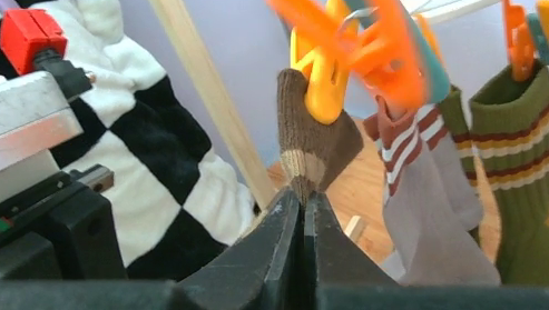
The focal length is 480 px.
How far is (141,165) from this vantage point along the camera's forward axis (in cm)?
58.5

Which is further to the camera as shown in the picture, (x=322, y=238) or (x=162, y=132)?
(x=162, y=132)

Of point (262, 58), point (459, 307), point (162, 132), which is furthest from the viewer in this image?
point (262, 58)

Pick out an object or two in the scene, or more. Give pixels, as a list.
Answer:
- orange clip (317, 60)

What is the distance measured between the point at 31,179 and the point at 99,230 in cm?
3.3

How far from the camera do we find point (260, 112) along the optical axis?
946 millimetres

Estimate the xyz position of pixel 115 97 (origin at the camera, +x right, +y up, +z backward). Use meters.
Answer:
(-0.178, 0.066, -0.561)

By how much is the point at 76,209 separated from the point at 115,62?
437mm

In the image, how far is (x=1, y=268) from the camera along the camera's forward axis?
16.9 centimetres

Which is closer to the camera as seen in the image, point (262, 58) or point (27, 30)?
point (27, 30)

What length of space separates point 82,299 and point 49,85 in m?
0.14

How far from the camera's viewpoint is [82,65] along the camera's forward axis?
53.2 centimetres

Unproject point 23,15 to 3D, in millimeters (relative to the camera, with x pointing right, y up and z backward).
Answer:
(-89, 50, -178)

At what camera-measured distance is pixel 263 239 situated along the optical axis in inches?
4.04

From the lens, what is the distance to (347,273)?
8.3 centimetres

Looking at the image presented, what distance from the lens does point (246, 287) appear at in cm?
7.7

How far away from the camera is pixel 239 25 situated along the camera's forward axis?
2.851 ft

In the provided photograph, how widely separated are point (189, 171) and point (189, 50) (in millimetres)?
259
